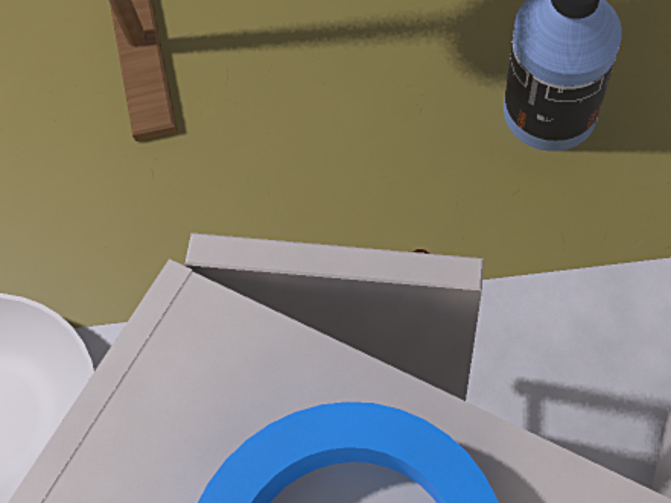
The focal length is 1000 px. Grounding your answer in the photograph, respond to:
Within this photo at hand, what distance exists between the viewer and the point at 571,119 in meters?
0.666

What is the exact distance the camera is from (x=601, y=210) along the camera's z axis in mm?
684

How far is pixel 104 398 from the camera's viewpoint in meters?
0.387

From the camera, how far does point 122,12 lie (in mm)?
716

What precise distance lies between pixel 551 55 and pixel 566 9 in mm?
33

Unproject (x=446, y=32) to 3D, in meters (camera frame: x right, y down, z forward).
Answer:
(0.084, -0.166, 0.753)

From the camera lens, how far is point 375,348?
478 millimetres

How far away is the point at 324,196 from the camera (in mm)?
705

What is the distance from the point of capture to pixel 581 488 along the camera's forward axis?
1.175ft

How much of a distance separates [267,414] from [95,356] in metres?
0.318

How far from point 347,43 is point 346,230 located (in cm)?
15.5

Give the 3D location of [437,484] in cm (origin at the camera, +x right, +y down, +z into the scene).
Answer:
(3.5, 7.9, 34.0)

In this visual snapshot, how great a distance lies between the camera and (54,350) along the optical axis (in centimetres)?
66.1
